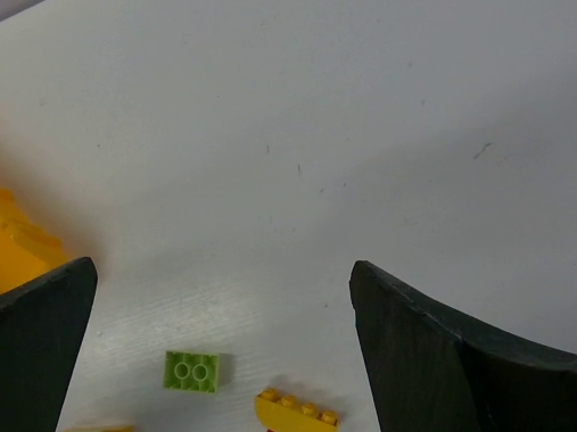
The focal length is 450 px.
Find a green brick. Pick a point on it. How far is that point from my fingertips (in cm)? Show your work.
Where the fingertips would meet: pixel (220, 271), depth ≈ 14.9 cm
Green brick: pixel (195, 372), depth ≈ 36.7 cm
Forward = object depth - fingertip depth = 36.7 - 14.9 = 21.8 cm
Right of the fingertips ≈ -2.9 cm
Down from the fingertips ≈ 11.0 cm
Distance = √(forward² + right² + down²) = √(21.8² + (-2.9)² + 11.0²) = 24.6 cm
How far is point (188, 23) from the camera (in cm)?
47.9
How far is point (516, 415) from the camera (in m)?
0.061
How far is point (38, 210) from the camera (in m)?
0.474
